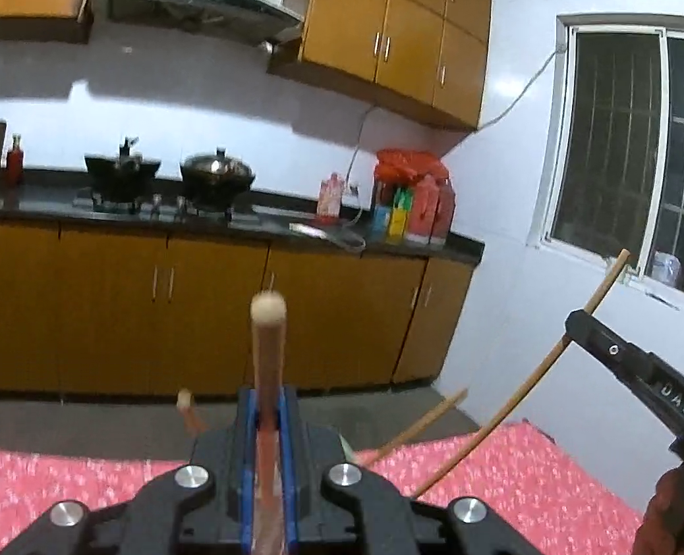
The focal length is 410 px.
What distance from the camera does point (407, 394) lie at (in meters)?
2.142

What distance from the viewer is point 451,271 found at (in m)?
2.032

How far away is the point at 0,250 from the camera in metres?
0.972

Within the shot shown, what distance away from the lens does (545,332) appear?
173.7 cm

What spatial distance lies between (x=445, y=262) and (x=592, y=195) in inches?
33.78

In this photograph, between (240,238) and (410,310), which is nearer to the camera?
(240,238)

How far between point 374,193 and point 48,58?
1860mm

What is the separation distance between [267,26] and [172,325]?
130.2 centimetres

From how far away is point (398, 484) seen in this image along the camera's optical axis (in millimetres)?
526

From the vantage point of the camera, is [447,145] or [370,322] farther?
[447,145]

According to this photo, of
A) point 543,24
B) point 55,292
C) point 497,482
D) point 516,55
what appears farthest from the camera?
point 516,55

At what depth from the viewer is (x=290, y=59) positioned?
160.8cm

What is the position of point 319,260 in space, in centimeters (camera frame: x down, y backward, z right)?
(-6.8, -161.5, -9.0)

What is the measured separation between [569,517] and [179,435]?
51.65 inches

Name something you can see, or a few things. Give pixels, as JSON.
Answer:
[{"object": "wooden chopstick", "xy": [267, 355]}, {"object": "slanted stick", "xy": [420, 426]}]

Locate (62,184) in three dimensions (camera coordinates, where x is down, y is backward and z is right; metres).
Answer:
(-0.440, -1.458, -1.217)

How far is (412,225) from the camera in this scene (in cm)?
212.7

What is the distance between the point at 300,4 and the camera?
5.042 feet
